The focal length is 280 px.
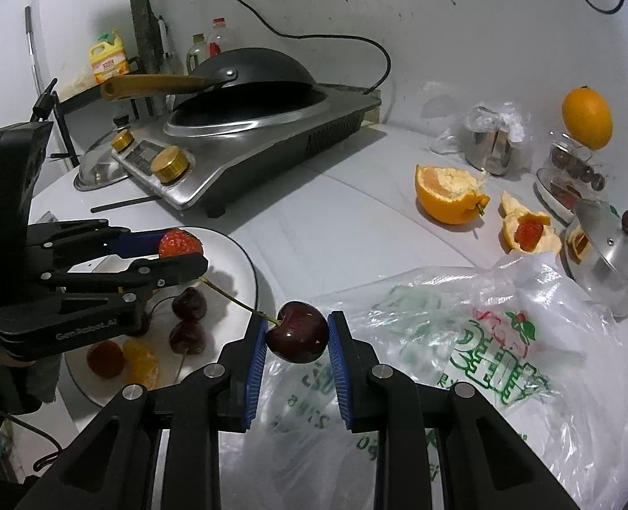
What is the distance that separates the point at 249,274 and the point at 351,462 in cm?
15.5

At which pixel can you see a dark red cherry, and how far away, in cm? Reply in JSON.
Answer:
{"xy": [298, 332], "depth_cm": 10.9}

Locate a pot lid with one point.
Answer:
(621,254)

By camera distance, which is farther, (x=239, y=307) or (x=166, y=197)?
(x=166, y=197)

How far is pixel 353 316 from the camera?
176 mm

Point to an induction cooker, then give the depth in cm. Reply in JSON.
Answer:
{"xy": [255, 151], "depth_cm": 26.5}

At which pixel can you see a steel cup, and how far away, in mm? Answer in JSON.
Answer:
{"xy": [492, 147], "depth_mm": 354}

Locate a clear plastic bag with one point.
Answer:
(456, 357)

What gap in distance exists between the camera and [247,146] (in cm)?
26.9

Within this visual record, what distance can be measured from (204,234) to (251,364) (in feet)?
0.619

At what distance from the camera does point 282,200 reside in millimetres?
333

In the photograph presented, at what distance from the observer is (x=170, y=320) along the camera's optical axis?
0.652 ft

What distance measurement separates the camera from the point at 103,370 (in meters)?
0.146

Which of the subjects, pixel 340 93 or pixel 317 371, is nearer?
pixel 317 371

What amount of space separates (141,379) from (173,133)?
325 mm

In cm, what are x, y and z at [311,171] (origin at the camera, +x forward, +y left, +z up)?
(38.6, 0.3, 12.2)

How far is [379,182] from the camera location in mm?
361

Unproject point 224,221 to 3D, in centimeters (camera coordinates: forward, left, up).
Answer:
(30.8, 10.4, 3.8)

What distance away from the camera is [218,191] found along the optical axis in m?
0.283

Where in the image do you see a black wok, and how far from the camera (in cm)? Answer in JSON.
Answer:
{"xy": [255, 76], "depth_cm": 37.7}

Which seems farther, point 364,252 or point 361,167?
point 361,167

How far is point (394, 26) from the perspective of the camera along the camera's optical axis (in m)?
0.388

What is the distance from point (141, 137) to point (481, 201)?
0.493 meters
